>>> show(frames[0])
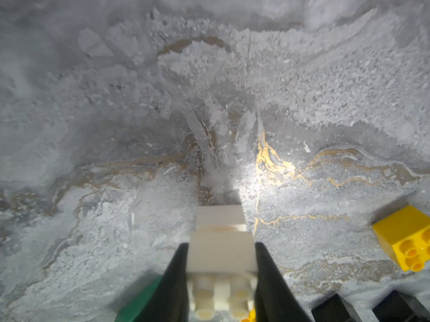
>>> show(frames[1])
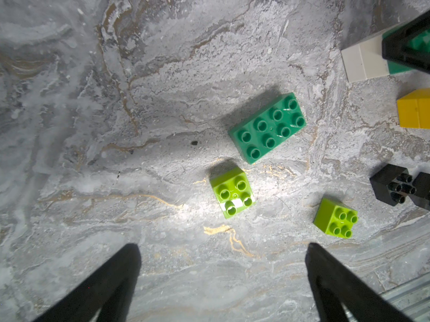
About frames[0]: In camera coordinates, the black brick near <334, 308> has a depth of 6.5 inches.
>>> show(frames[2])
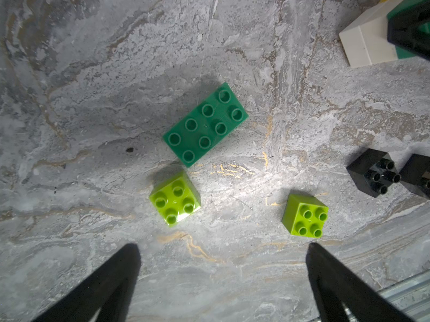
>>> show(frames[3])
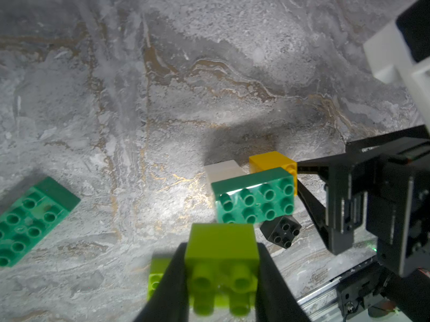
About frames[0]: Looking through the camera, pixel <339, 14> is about 3.4 inches away.
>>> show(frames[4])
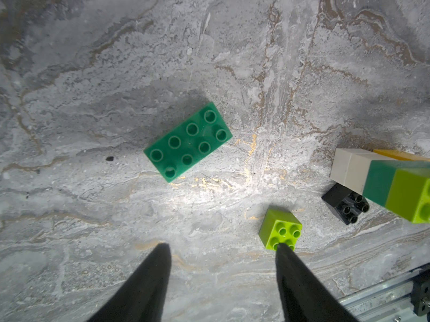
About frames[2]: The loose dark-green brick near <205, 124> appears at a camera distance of 5.4 inches.
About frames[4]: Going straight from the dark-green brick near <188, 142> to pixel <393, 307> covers 15.6 inches.
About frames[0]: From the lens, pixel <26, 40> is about 3.6 inches away.
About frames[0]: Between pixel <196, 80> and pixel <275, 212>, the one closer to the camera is pixel <196, 80>.
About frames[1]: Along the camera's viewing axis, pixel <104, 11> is 5.1 inches out.
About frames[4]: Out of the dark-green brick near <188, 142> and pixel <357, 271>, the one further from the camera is pixel <357, 271>.
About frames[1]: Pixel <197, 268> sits 7.4 inches from the camera.
